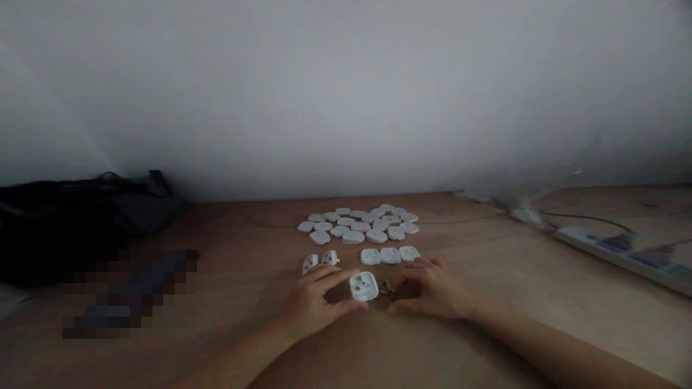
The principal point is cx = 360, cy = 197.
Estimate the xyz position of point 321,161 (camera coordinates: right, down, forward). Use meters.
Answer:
(-0.123, -0.148, 0.550)

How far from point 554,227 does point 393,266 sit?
0.44 meters

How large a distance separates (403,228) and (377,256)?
0.12 meters

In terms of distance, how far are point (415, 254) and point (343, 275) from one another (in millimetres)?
176

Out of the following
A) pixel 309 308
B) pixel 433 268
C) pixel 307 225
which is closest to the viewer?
pixel 309 308

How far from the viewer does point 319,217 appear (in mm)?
514

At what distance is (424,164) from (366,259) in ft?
1.39

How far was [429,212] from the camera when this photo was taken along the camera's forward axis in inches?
21.00

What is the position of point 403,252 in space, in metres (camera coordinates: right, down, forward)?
(0.089, 0.155, 0.369)

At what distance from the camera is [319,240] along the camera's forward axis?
1.333 ft

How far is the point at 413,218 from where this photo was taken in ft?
1.62

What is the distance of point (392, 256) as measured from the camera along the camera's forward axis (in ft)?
1.19

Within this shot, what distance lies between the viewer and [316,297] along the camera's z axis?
0.732 feet

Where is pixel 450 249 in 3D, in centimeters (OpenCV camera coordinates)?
(19.4, 15.0, 38.0)

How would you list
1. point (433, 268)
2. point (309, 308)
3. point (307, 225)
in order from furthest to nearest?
point (307, 225) > point (433, 268) > point (309, 308)

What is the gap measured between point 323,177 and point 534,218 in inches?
23.68

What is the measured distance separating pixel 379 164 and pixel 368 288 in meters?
0.45

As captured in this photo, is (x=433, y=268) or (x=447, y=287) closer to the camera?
(x=447, y=287)

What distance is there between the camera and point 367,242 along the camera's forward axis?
1.306 ft

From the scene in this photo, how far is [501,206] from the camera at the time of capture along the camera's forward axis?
1.780 feet

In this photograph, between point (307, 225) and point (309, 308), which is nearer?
point (309, 308)

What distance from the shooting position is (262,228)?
1.564 feet
